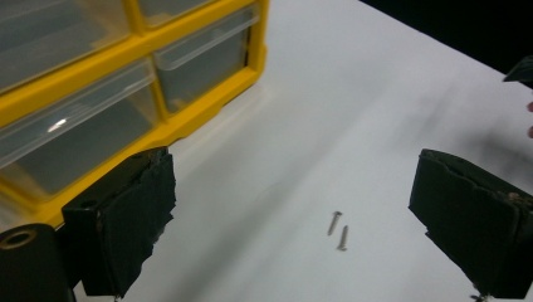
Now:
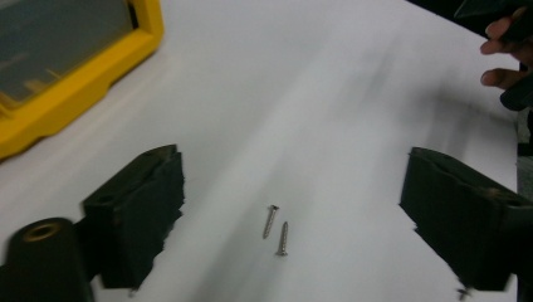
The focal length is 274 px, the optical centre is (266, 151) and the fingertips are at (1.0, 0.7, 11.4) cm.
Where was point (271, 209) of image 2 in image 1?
[335, 214]
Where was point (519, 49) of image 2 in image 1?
out of view
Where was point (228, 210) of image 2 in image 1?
[302, 210]
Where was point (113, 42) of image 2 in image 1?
[229, 75]
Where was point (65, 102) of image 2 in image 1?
[196, 116]
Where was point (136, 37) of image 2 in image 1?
[245, 72]
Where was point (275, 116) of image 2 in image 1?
[341, 143]
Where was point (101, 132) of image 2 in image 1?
[215, 140]
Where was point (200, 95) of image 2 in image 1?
[285, 120]
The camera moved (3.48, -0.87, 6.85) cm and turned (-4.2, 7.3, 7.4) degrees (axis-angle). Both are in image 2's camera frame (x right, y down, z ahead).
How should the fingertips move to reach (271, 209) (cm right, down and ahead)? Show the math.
Same point in image 1: (335, 214)
Lens distortion: small
Without the rotation = (335, 214) rotated by (4.2, -7.3, -7.4) degrees = (304, 185)
Disparity in x = 304 - 271 = 33 px
Pixels from centre = 304 - 266 = 38 px
Depth = (focal length · move right - pixels from centre · move ahead) / disparity = (274 · 3.48 - 38 · 6.85) / 33 = (953.52 - 260.3) / 33 = 693.22 / 33 = 21.0 cm
Right of the camera = (x - centre x) · depth / focal length = (271 - 266) · 21.0 / 274 = 0.4 cm
Down from the camera = (y - centre y) · depth / focal length = (209 - 151) · 21.0 / 274 = 4.4 cm
Offset = (right, down, depth) - fingertips = (0.4, 4.4, 21.0) - (1.0, 0.7, 11.4) = (-0.6, 3.7, 9.6) cm
Between the fingers? no
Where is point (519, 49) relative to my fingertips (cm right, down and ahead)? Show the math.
Same point in image 1: out of view, so can't triangulate
Estimated depth ≈ 23.1 cm
Right of the camera ≈ 21.5 cm
Down from the camera ≈ -8.6 cm
Offset = (right, down, depth) - fingertips = (21.5, -8.6, 23.1) - (1.0, 0.7, 11.4) = (20.5, -9.3, 11.7) cm
Between the fingers? no
